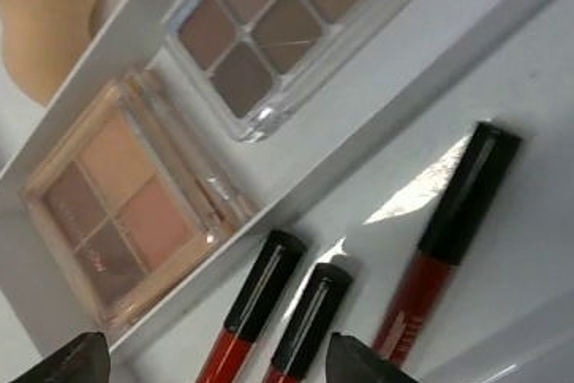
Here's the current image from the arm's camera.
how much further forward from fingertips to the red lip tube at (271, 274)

Approximately 4.8 centimetres

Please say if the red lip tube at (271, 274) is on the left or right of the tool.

Right

